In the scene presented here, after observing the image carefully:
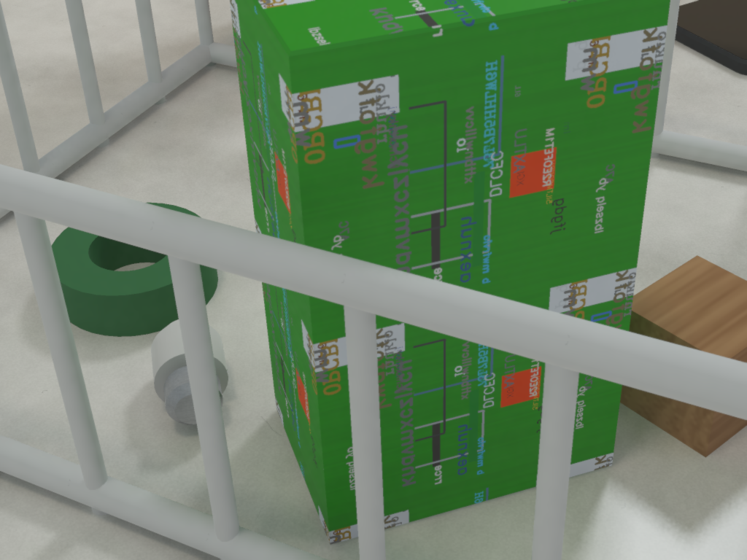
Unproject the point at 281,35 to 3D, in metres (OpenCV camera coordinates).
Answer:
(-0.020, -0.054, 0.254)

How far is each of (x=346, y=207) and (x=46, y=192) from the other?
0.241 ft

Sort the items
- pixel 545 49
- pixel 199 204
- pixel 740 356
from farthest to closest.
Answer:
pixel 199 204
pixel 740 356
pixel 545 49

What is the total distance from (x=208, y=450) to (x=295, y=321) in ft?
0.137

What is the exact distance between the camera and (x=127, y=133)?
548 mm

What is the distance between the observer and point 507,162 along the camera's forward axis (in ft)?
0.926

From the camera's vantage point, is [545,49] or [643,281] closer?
[545,49]

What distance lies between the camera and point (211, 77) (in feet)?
1.947

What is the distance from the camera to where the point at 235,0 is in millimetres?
294

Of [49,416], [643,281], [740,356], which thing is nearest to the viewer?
[740,356]

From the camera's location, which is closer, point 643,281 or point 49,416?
point 49,416

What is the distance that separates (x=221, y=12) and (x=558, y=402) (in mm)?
474

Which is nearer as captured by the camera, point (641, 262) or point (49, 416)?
point (49, 416)

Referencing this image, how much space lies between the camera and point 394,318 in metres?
0.247

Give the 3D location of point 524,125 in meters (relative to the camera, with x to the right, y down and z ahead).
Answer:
(0.036, -0.037, 0.278)

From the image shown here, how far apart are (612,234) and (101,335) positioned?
0.674ft

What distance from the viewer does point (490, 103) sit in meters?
0.271

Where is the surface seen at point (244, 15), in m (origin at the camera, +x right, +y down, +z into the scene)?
(-0.032, -0.066, 0.288)

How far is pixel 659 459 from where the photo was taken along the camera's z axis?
1.198 feet

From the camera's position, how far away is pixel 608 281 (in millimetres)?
317

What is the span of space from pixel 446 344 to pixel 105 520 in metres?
0.124

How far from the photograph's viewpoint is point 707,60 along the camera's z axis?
589 millimetres

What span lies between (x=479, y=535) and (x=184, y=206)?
0.218 m
